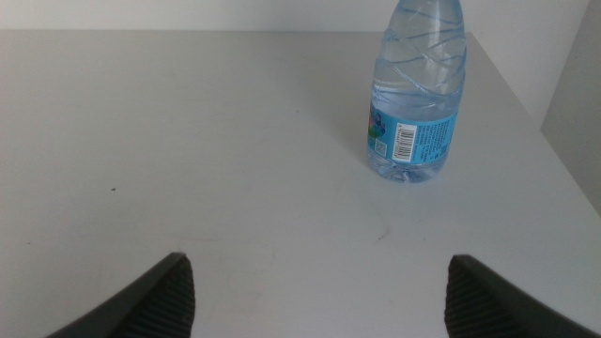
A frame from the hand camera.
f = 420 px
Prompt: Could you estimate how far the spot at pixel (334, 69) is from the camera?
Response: About 51.5 cm.

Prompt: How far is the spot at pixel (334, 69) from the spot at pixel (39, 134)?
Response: About 32.0 cm.

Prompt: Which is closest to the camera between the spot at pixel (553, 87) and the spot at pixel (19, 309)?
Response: The spot at pixel (19, 309).

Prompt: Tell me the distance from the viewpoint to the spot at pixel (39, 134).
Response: About 40.1 cm.

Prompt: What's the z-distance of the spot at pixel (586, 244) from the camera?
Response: About 29.8 cm.

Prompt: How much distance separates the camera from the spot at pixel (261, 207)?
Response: About 33.0 cm.

